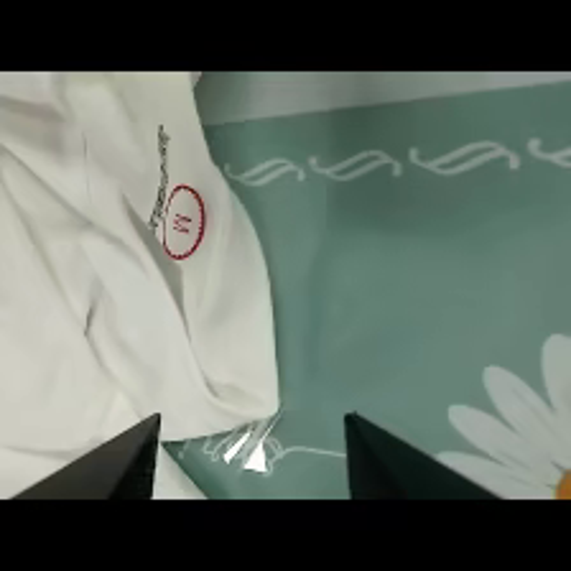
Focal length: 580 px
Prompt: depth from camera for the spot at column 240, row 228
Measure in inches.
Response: Around 9.4 inches

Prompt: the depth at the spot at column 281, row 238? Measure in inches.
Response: Around 9.1 inches

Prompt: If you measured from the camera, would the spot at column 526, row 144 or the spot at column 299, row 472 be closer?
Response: The spot at column 526, row 144

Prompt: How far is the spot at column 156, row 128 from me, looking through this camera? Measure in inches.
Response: Around 9.4 inches

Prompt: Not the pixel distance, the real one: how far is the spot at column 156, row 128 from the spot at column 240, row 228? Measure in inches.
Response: Around 2.1 inches

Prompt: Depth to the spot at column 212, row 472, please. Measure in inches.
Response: Around 11.6 inches

